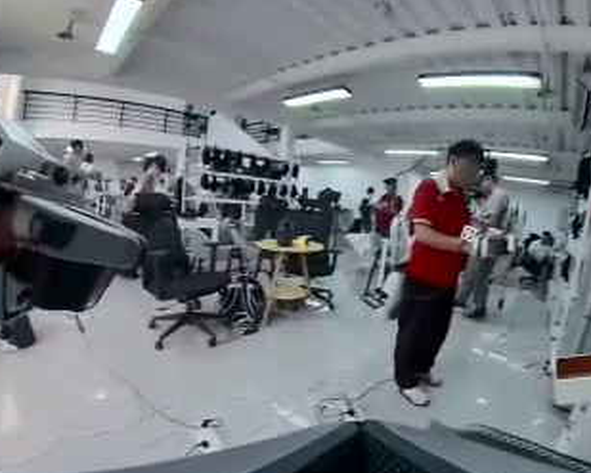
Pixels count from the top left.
Prompt: Are the camera and point (161, 332) separated by more than 6 meters?
Response: No

Prompt: Camera-to-point (266, 23) range?
Response: ~2.79 meters

Prompt: Length of the straight line joining point (266, 23) and point (567, 270)?
Response: ~3.89 meters

Prompt: Does point (345, 412) fall at a range of less than 2 meters from the camera?
Response: Yes

Prompt: Estimate the distance that separates point (161, 332) and point (345, 412).
Response: ~1.65 meters

Prompt: Say which is more distant from the camera: point (448, 359) or point (442, 52).
Response: Point (442, 52)

